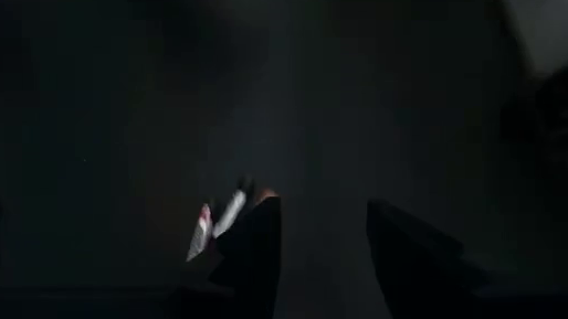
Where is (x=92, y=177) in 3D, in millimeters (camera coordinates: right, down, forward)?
(-125, 11, 235)

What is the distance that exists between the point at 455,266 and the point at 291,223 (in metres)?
0.183

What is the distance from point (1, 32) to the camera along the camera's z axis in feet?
0.838

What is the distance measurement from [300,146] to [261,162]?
1.21 inches

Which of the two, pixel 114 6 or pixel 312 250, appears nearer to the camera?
pixel 312 250

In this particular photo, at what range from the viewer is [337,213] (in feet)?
0.816

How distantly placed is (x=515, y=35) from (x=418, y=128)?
0.465 ft

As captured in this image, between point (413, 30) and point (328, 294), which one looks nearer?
point (328, 294)

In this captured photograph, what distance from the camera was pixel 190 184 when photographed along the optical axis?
0.793 ft

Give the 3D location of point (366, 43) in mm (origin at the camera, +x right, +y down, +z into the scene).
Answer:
(68, -96, 292)

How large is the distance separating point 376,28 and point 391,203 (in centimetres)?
14.9

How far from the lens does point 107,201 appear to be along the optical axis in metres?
0.232

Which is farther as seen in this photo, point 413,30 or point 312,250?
point 413,30

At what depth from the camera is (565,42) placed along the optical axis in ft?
1.032

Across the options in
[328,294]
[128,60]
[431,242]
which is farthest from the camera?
[128,60]

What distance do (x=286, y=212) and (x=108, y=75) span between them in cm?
16.1

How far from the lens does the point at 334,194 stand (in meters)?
0.252

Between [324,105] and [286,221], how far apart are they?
9.2 cm

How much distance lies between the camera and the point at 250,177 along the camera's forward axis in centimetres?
24.7

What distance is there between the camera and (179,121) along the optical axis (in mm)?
253

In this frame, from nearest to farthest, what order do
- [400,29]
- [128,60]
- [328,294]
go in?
[328,294] < [128,60] < [400,29]

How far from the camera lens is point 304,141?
0.856 ft

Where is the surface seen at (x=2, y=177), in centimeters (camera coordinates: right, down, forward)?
(-17.9, 1.1, 22.8)
